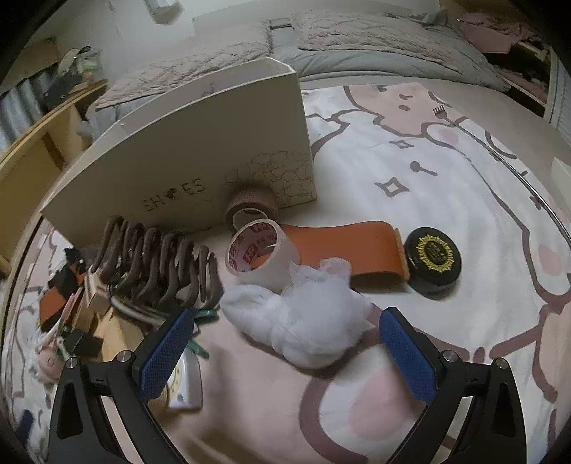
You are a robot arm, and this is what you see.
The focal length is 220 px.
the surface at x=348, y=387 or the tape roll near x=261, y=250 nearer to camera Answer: Between the surface at x=348, y=387 and the tape roll near x=261, y=250, the lens is nearest to the surface at x=348, y=387.
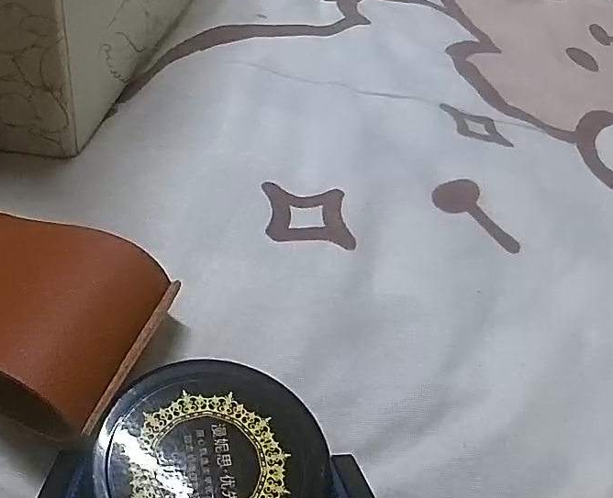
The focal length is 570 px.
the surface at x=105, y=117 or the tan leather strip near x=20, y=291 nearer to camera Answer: Between the surface at x=105, y=117 and the tan leather strip near x=20, y=291, the lens is nearest to the tan leather strip near x=20, y=291.
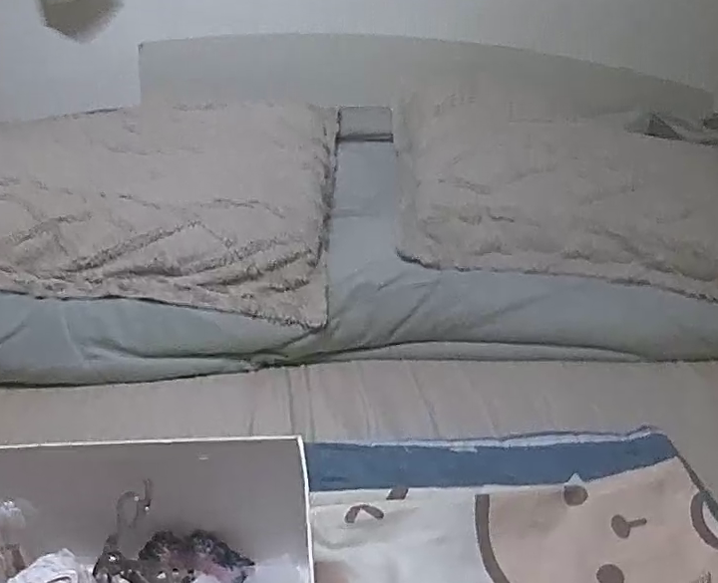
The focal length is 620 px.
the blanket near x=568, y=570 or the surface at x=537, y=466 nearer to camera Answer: Between the blanket near x=568, y=570 and the surface at x=537, y=466, the lens is nearest to the blanket near x=568, y=570.
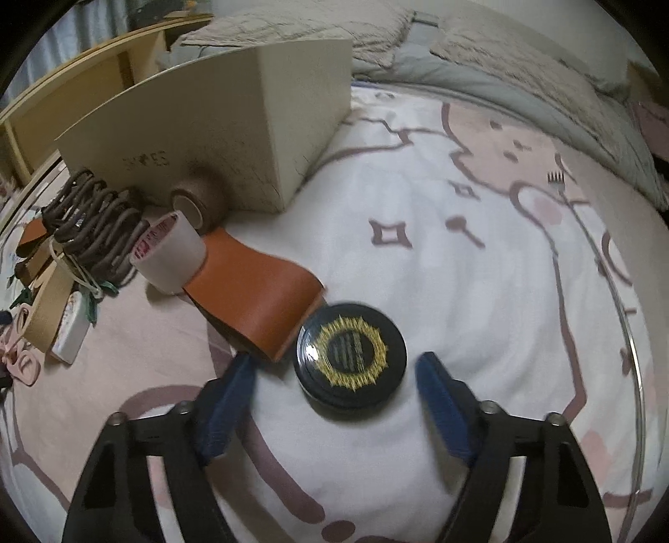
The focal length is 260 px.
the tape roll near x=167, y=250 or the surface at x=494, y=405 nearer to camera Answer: Between the tape roll near x=167, y=250 and the surface at x=494, y=405, the lens is nearest to the surface at x=494, y=405.
